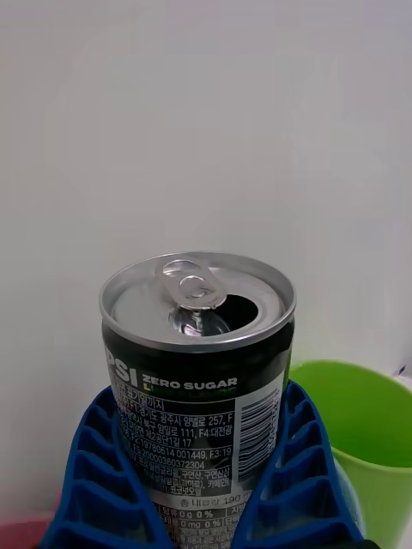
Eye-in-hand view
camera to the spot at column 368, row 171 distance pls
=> The camera is 41.5 centimeters from the spot at column 368, row 171.
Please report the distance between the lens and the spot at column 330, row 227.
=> About 39.8 centimeters from the camera.
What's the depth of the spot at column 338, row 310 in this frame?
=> Approximately 47.6 centimeters.
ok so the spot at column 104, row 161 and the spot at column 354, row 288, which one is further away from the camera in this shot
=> The spot at column 354, row 288 is the more distant one.
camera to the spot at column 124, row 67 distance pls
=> Roughly 21.3 centimeters.
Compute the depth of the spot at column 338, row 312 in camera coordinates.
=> Looks like 47.8 centimeters.
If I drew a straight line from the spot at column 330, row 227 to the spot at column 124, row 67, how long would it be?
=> Around 28.3 centimeters, point to point.
